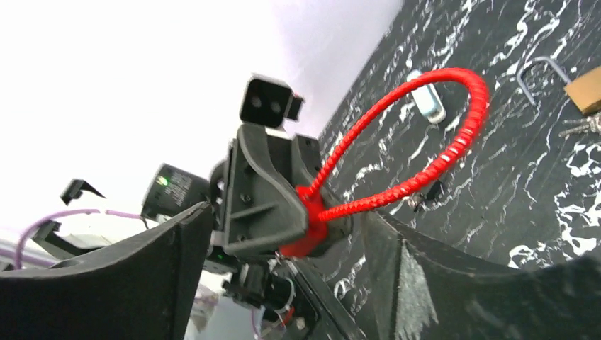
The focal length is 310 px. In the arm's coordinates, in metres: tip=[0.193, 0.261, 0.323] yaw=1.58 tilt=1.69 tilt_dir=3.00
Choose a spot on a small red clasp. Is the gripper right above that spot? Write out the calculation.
Small red clasp: at (297, 249)
Where the gripper would land: (306, 222)
Offset right in the image ≈ -0.027 m
Offset up in the image ≈ 0.006 m (as if seen from straight overhead; perspective puts the point's pixel below the landing spot)
Image right, in the arm's axes = (cos(yaw), sin(yaw)) = (cos(1.58), sin(1.58)) = (-0.009, 1.000)
Image up, in the arm's axes = (-sin(yaw), cos(yaw)) = (-1.000, -0.009)
Move = offset right × image right + offset up × image up = -0.027 × (-0.009, 1.000) + 0.006 × (-1.000, -0.009) = (-0.006, -0.027) m
New position = tip + move = (0.193, 0.261) + (-0.006, -0.027) = (0.187, 0.234) m
Distance to move = √((-0.006)² + (-0.027)²) = 0.028 m
Lined up (within 0.02 m)? 0.028 ≥ 0.02, so no
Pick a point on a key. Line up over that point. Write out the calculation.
Key: at (585, 124)
Where the gripper would land: (306, 222)
Offset right in the image ≈ 0.165 m
Offset up in the image ≈ 0.193 m
Image right, in the arm's axes = (cos(yaw), sin(yaw)) = (cos(1.58), sin(1.58)) = (-0.009, 1.000)
Image up, in the arm's axes = (-sin(yaw), cos(yaw)) = (-1.000, -0.009)
Move = offset right × image right + offset up × image up = 0.165 × (-0.009, 1.000) + 0.193 × (-1.000, -0.009) = (-0.194, 0.163) m
New position = tip + move = (0.193, 0.261) + (-0.194, 0.163) = (-0.001, 0.424) m
Distance to move = √((-0.194)² + 0.163²) = 0.253 m
Lined up to begin with (within 0.02 m)? 0.253 ≥ 0.02, so no
